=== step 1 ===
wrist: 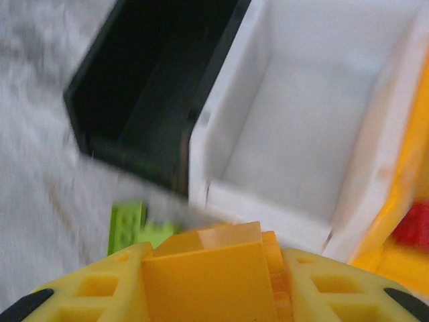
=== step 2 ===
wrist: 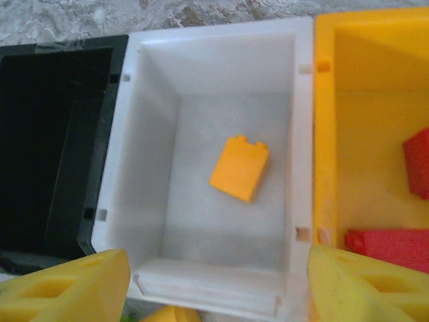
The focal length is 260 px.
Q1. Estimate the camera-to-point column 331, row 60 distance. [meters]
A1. 0.141

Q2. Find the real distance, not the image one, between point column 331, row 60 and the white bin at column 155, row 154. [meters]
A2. 0.132

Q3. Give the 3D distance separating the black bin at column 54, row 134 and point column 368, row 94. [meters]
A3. 0.278

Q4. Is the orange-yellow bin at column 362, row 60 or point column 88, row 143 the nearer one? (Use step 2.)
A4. orange-yellow bin at column 362, row 60

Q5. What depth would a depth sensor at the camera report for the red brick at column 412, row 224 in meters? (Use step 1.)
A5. 0.175

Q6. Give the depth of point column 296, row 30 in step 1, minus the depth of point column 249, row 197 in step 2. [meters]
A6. 0.041

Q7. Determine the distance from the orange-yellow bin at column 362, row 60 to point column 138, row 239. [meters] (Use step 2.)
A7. 0.191

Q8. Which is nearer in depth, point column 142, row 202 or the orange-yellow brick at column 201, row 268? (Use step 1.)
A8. orange-yellow brick at column 201, row 268

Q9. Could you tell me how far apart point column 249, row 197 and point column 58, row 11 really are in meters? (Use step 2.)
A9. 0.330

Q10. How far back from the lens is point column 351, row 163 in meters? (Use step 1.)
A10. 0.215

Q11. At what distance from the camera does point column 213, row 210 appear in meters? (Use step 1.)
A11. 0.204

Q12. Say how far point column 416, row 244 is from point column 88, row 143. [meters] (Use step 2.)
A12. 0.273

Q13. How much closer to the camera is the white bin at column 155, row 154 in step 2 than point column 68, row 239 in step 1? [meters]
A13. 0.065

